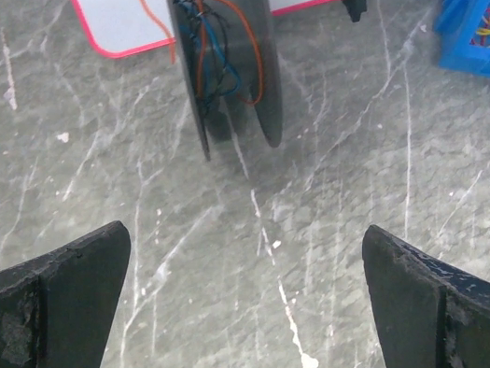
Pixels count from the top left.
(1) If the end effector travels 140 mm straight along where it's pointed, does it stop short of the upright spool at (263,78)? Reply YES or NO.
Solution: YES
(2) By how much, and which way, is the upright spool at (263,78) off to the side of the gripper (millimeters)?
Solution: Right by 6 mm
